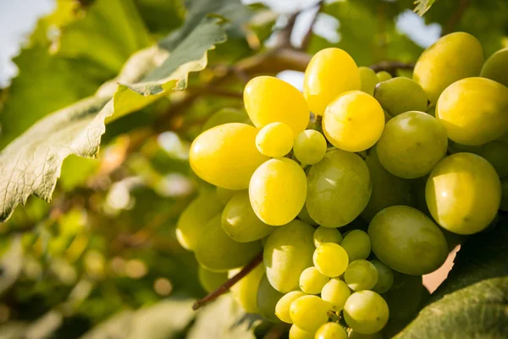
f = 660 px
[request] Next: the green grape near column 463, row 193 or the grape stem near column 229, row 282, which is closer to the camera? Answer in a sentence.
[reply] That's the green grape.
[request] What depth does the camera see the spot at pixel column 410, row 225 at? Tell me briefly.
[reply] Around 17.7 cm.
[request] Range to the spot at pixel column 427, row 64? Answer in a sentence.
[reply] The camera is 20.3 cm from the spot at pixel column 427, row 64.
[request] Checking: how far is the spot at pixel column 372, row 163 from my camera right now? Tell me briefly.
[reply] 19.5 cm from the camera.
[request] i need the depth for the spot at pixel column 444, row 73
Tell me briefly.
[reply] Maybe 19.9 cm.
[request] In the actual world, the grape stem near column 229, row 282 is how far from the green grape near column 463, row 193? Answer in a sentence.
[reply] That's roughly 7.6 cm.
